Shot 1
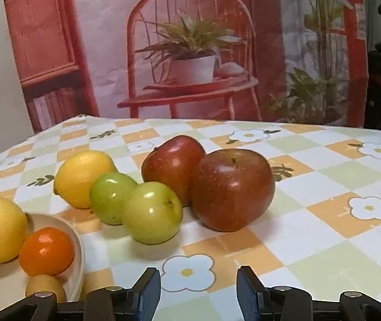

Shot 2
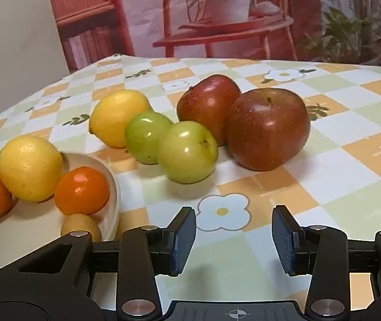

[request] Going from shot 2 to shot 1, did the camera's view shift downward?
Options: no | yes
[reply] no
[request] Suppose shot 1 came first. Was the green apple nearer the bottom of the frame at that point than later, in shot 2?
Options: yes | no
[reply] yes
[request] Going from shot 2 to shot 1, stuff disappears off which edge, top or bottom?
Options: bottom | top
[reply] bottom
